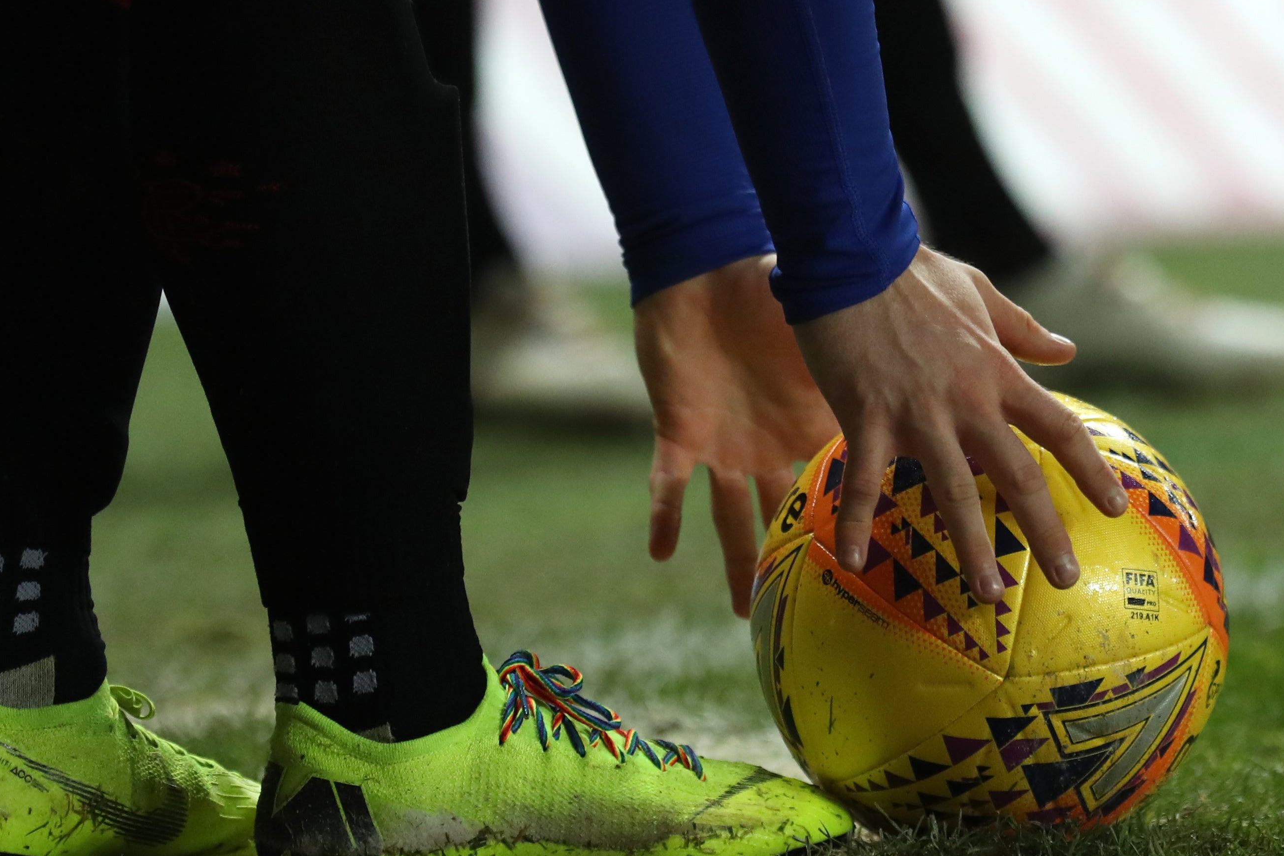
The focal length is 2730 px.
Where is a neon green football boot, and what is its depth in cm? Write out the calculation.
Pixel: (518, 799)
Edge pixels: (268, 794), (847, 815)
Span in pixels = √((847 − 268)² + (815 − 794)²) = 579 px
Actual span ≈ 27.0 cm
Distance = focal length × actual span / span in pixels = 2730 × 27.0 / 579 = 127.3 cm
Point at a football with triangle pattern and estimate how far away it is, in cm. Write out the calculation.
Pixel: (1001, 665)
Edge pixels: (761, 665), (1227, 630)
Span in pixels = √((1227 − 761)² + (665 − 630)²) = 467 px
Actual span ≈ 22.2 cm
Distance = focal length × actual span / span in pixels = 2730 × 22.2 / 467 = 129.8 cm
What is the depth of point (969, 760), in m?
1.288
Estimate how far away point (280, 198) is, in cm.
119.8
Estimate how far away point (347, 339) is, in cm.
120.4
